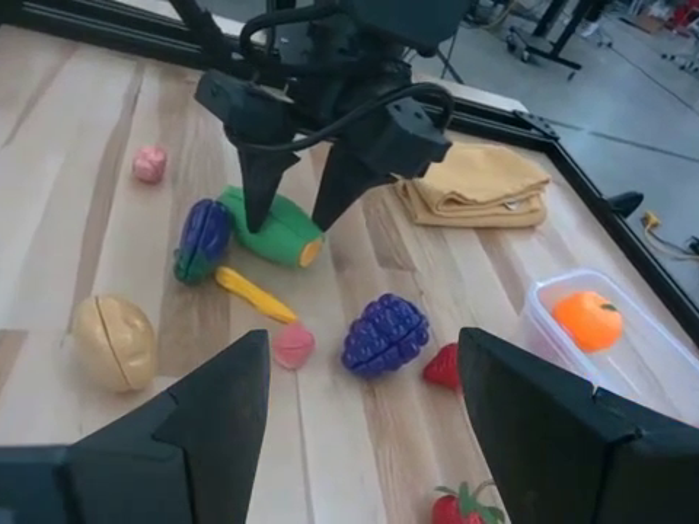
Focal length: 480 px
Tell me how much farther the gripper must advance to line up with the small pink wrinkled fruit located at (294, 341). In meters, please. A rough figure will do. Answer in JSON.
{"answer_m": 0.18}
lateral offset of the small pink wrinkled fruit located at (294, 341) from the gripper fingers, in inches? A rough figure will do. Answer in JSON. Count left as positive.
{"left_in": 1}
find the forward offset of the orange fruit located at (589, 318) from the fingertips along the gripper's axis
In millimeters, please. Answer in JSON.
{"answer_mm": 256}
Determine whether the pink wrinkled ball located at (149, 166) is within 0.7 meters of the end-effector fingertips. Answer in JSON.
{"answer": true}
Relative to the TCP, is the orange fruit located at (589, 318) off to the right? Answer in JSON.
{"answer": true}
